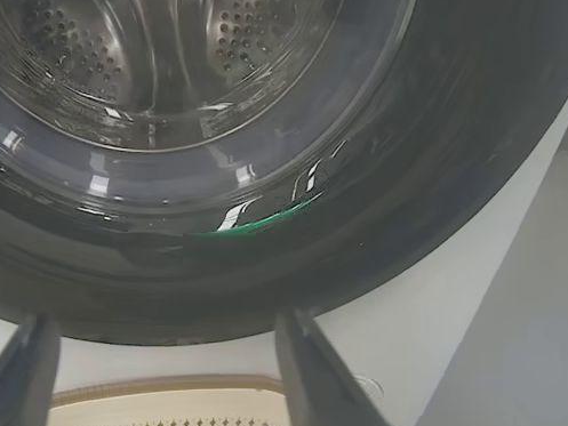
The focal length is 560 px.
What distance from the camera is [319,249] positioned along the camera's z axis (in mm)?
369

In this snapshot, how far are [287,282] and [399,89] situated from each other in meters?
0.137

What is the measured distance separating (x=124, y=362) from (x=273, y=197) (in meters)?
0.193

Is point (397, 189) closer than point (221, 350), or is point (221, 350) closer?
point (397, 189)

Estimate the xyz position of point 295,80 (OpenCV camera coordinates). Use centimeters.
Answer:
(0.6, -8.4, 37.5)

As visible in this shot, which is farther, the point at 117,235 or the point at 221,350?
the point at 221,350

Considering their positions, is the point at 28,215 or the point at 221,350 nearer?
the point at 28,215

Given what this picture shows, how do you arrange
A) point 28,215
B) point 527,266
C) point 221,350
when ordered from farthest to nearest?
1. point 527,266
2. point 221,350
3. point 28,215

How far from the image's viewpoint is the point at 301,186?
1.211 feet

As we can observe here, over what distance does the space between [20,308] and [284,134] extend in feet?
0.691

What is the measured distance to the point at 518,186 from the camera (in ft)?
1.402

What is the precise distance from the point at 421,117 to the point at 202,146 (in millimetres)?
140

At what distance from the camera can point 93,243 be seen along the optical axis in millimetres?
341

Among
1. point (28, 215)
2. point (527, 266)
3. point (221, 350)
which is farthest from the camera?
point (527, 266)

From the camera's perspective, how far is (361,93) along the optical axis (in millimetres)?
362

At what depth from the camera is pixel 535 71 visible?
0.319 metres

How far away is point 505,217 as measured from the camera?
0.441 metres

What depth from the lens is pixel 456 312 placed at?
488 mm

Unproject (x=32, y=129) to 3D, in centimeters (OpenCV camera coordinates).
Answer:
(-16.3, -5.4, 34.7)

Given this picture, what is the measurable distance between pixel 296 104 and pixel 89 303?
0.190 meters

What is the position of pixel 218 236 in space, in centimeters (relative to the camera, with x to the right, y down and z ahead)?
(-4.2, 1.7, 36.3)

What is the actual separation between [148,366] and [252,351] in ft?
0.286

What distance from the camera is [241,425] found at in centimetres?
48.8
